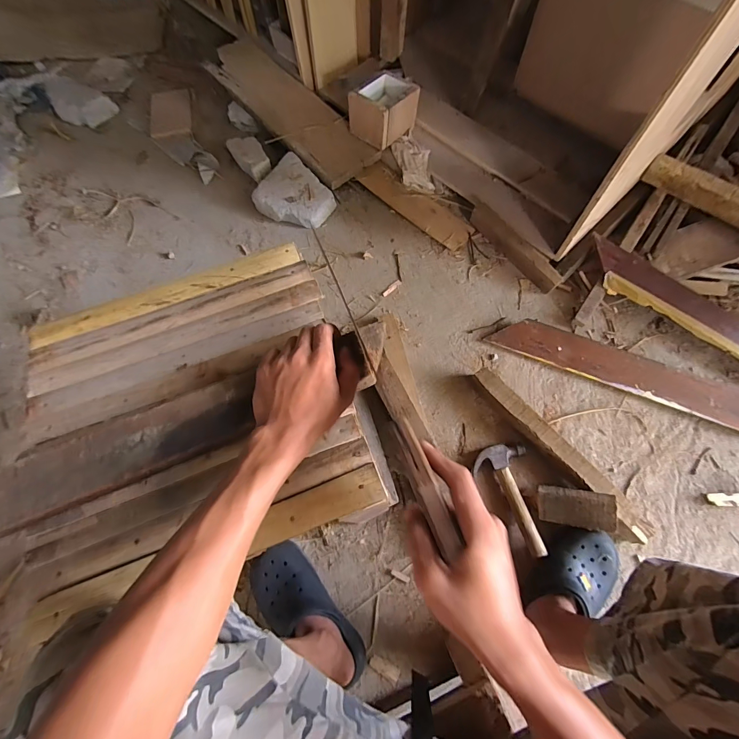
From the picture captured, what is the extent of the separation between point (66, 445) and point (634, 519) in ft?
2.933

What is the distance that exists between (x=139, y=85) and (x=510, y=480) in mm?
1770

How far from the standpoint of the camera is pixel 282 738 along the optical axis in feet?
1.098

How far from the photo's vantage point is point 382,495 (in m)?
0.394

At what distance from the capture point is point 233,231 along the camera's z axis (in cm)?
104.8

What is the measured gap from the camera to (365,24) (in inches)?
43.92

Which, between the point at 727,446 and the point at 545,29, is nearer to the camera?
the point at 727,446

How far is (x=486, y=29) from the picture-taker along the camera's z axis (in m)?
0.919

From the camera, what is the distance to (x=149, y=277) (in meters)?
1.015

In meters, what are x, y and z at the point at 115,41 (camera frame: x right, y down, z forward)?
(-0.991, -1.281, 1.417)

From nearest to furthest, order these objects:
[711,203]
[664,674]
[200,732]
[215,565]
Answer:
[215,565] < [200,732] < [664,674] < [711,203]

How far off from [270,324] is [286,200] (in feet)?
2.185

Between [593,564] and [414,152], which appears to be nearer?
[593,564]

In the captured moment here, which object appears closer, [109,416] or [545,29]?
[109,416]

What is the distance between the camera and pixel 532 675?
0.807ft

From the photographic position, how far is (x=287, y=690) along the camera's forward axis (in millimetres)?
368

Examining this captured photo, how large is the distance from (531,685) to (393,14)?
57.20 inches

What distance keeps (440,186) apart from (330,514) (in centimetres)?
98.1

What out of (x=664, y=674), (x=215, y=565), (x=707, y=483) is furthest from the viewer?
(x=707, y=483)

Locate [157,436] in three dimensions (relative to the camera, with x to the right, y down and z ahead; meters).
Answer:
(-0.225, 0.071, 0.383)

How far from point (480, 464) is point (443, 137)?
3.009ft

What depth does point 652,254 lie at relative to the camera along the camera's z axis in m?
0.871

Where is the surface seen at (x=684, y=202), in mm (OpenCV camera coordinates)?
(762, -405, 877)
